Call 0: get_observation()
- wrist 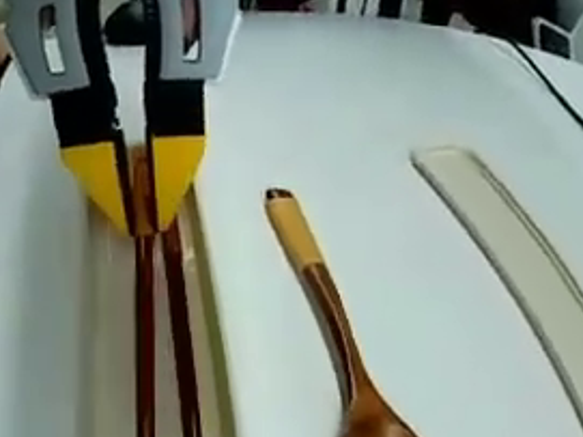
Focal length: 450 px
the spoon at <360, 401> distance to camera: 15.6 cm
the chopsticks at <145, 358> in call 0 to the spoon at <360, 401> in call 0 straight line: 8.2 cm
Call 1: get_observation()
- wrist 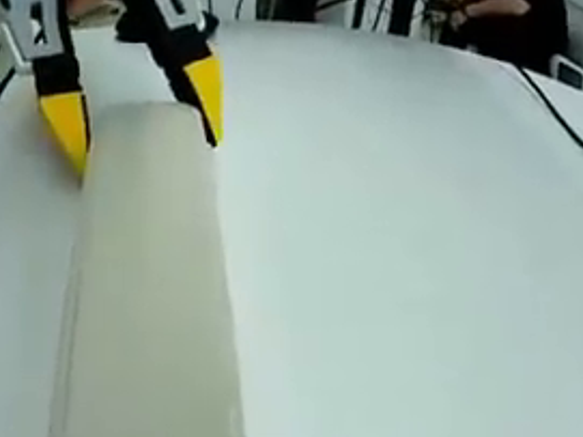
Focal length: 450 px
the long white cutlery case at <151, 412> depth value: 11.0 cm
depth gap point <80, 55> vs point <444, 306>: 16.5 cm
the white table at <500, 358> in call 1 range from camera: 19.1 cm
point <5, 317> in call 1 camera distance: 15.5 cm
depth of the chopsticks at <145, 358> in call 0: 15.3 cm
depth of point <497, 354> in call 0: 19.2 cm
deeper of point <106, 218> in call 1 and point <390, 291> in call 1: Point <390, 291> in call 1
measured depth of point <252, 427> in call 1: 14.3 cm
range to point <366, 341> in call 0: 18.4 cm
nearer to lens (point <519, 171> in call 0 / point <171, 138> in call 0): Point <171, 138> in call 0
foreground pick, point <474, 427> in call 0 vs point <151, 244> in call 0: Point <474, 427> in call 0
